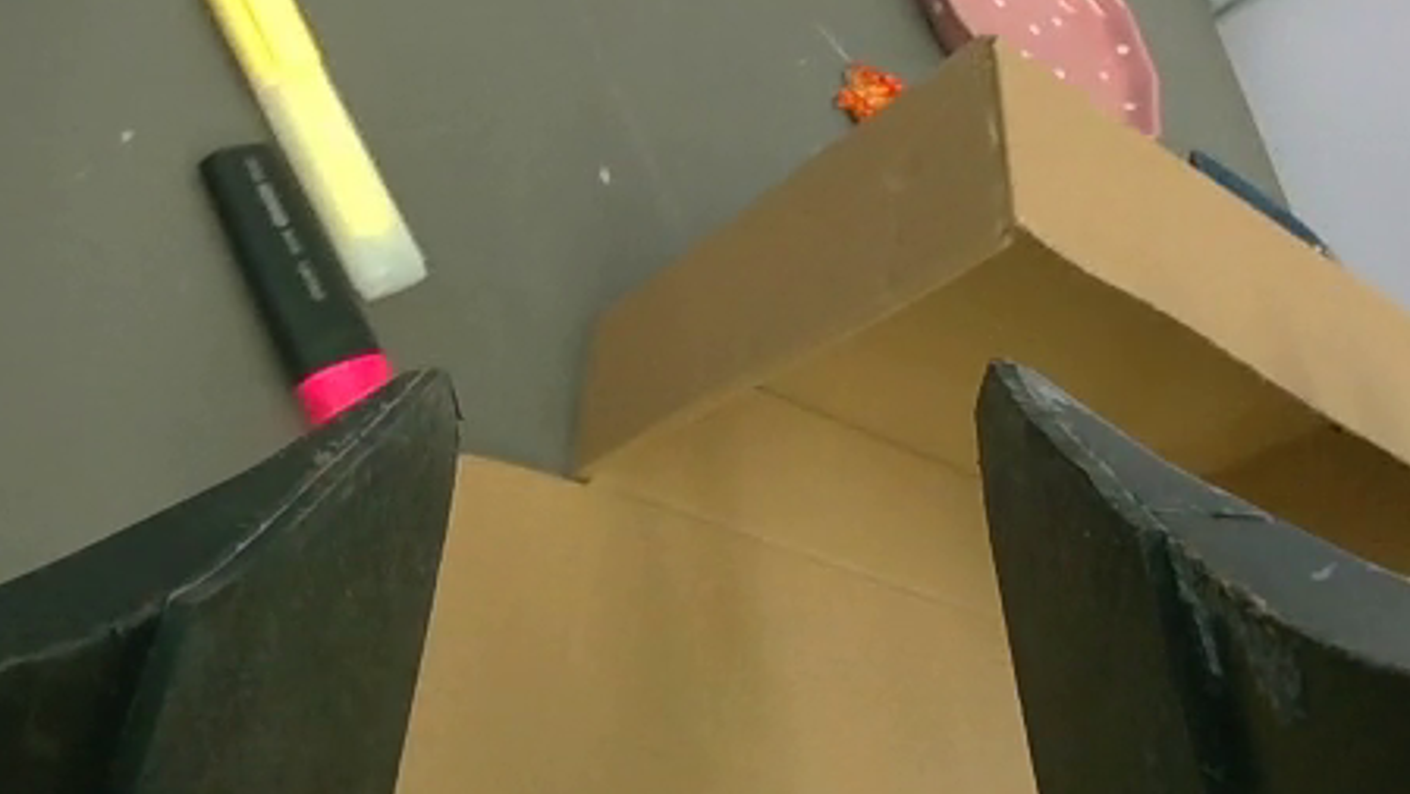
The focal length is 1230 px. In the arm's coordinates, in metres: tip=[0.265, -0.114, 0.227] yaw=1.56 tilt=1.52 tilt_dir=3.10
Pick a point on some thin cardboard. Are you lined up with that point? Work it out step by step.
Thin cardboard: pixel (990, 221)
Going straight down, the gripper lands at: (177, 745)
Offset right in the image ≈ 0.102 m
Offset up in the image ≈ 0.095 m
Image right, in the arm's axes = (cos(yaw), sin(yaw)) = (cos(1.56), sin(1.56)) = (0.011, 1.000)
Image up, in the arm's axes = (-sin(yaw), cos(yaw)) = (-1.000, 0.011)
Move = offset right × image right + offset up × image up = 0.102 × (0.011, 1.000) + 0.095 × (-1.000, 0.011) = (-0.094, 0.103) m
Goal = tip + move = (0.265, -0.114) + (-0.094, 0.103) = (0.171, -0.011) m
Length of the move = √((-0.094)² + 0.103²) = 0.139 m
Lined up (within 0.02 m)? 0.139 ≥ 0.02, so no
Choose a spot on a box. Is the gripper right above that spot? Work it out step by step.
Box: pixel (720, 751)
Going straight down, the gripper lands at: (177, 745)
Offset right in the image ≈ 0.160 m
Offset up in the image ≈ 0.024 m
Image right, in the arm's axes = (cos(yaw), sin(yaw)) = (cos(1.56), sin(1.56)) = (0.011, 1.000)
Image up, in the arm's axes = (-sin(yaw), cos(yaw)) = (-1.000, 0.011)
Move = offset right × image right + offset up × image up = 0.160 × (0.011, 1.000) + 0.024 × (-1.000, 0.011) = (-0.022, 0.160) m
Goal = tip + move = (0.265, -0.114) + (-0.022, 0.160) = (0.243, 0.046) m
Length of the move = √((-0.022)² + 0.160²) = 0.162 m
Lined up (within 0.02 m)? 0.162 ≥ 0.02, so no
